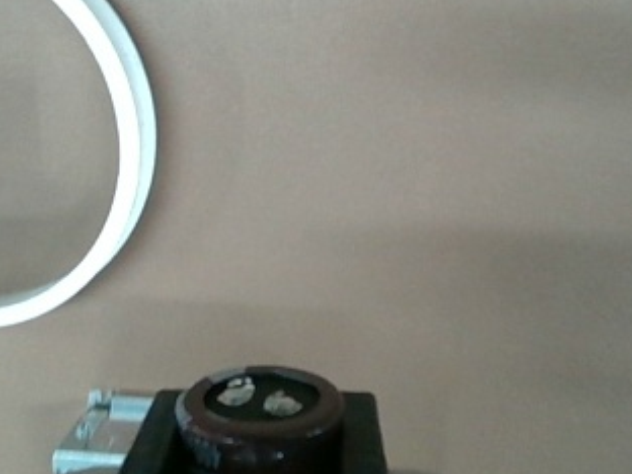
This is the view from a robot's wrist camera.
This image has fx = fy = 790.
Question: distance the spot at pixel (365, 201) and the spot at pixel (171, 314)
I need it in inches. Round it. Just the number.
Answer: 4

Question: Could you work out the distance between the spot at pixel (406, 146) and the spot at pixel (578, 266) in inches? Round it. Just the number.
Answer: 3

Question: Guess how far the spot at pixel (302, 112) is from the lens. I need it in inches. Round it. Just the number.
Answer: 12

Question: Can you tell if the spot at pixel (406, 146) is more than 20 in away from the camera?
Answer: No.

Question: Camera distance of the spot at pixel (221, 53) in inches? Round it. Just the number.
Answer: 12

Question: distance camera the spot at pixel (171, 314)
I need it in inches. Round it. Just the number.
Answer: 13

